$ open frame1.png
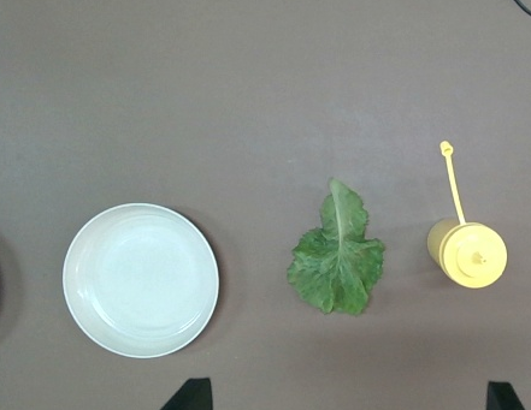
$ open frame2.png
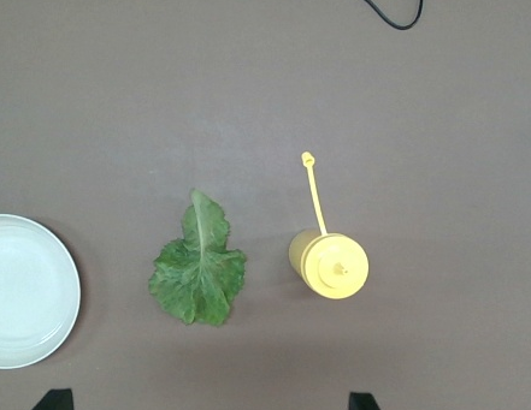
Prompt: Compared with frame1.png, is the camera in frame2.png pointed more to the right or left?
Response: right

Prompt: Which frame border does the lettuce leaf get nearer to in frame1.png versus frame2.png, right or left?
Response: right

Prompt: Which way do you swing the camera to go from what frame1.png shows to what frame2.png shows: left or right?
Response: right

